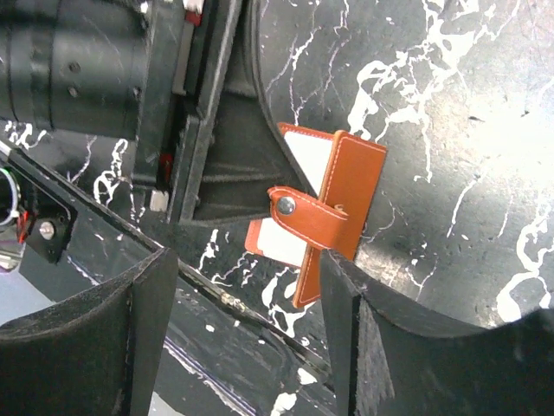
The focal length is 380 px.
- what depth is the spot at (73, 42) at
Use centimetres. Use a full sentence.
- The z-distance from the camera to the spot at (73, 42) is 13.5 centimetres.
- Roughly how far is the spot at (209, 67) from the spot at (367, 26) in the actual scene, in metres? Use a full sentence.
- The actual distance between the spot at (209, 67) and the spot at (367, 26) is close to 0.169 metres.
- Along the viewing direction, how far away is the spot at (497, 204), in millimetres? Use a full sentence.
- The camera sees the spot at (497, 204) at a depth of 242 millimetres.
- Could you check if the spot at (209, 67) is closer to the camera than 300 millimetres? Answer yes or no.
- yes
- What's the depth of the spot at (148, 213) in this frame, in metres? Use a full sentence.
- From where the picture was taken, the spot at (148, 213) is about 0.349 metres away.
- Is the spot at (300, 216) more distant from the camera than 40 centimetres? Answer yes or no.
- no
